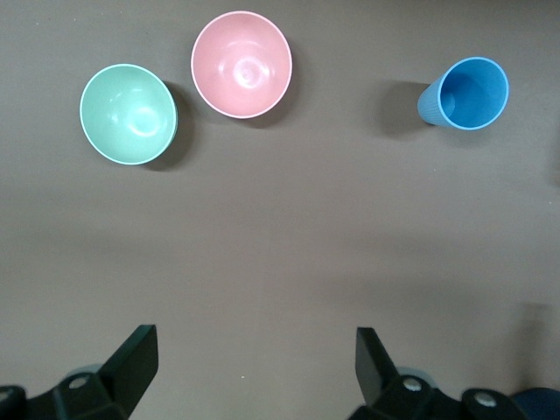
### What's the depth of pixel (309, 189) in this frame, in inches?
20.9 in, roughly.

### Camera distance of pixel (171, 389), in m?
Somewhere near 0.608 m.

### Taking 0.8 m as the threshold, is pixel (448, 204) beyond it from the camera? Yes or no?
no

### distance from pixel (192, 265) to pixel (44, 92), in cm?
35.3 cm

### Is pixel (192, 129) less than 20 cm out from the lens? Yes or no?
no

